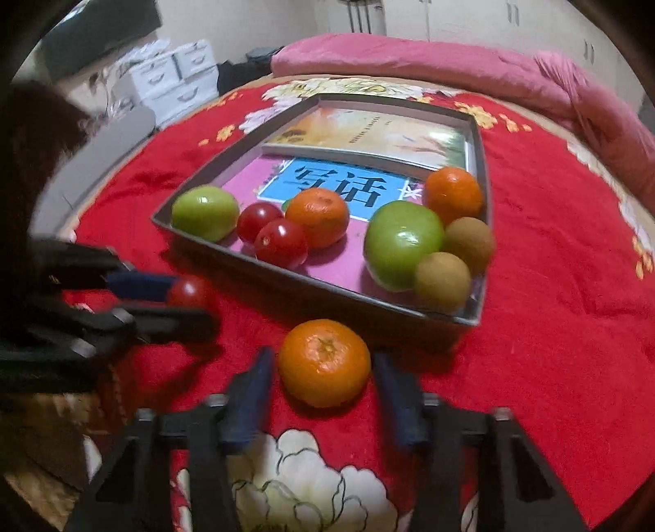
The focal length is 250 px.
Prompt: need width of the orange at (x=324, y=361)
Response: 1.6 inches

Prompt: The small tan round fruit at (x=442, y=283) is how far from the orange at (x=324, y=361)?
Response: 2.2 inches

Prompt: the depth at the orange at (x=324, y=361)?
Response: 3.9 inches

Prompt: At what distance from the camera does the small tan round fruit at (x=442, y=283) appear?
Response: 3.3 inches

